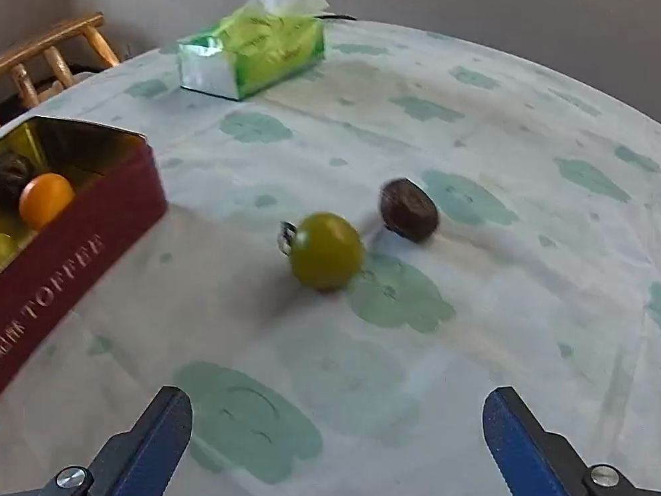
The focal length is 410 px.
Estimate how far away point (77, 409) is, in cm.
15.4
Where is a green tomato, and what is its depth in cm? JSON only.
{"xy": [326, 252], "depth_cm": 18.6}
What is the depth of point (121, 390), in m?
0.163
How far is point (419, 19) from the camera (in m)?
0.823
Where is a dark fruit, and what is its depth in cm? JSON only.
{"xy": [408, 213], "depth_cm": 21.4}
